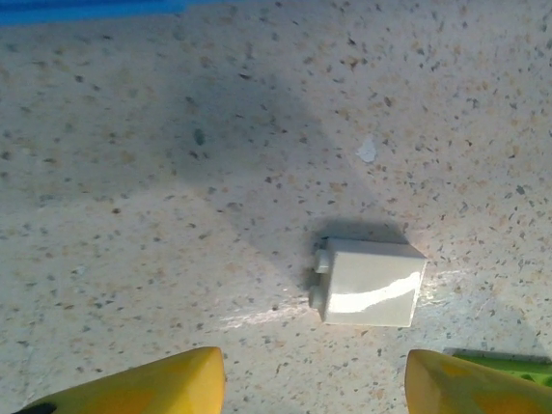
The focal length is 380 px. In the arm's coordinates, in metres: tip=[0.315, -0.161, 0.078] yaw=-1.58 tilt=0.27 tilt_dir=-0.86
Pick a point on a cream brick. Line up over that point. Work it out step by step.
Cream brick: pixel (372, 282)
Spot straight below the gripper: (281, 267)
Error right in the image ≈ 0.033 m
Error up in the image ≈ -0.003 m
Image right, in the arm's axes = (cos(yaw), sin(yaw)) = (cos(-1.58), sin(-1.58)) = (-0.009, -1.000)
Image up, in the arm's axes = (-sin(yaw), cos(yaw)) = (1.000, -0.009)
Move = error right × image right + error up × image up = 0.033 × (-0.009, -1.000) + (-0.003) × (1.000, -0.009) = (-0.003, -0.033) m
Target = tip + move = (0.315, -0.161) + (-0.003, -0.033) = (0.312, -0.194) m
Length of the move = √((-0.003)² + (-0.033)²) = 0.033 m
Lined up before moving (within 0.02 m)? 0.033 ≥ 0.02, so no
